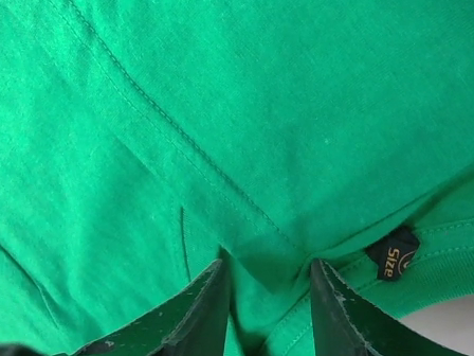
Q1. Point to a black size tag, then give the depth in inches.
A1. column 396, row 255, 5.2 inches

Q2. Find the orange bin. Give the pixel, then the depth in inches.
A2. The camera can't see the orange bin from here.

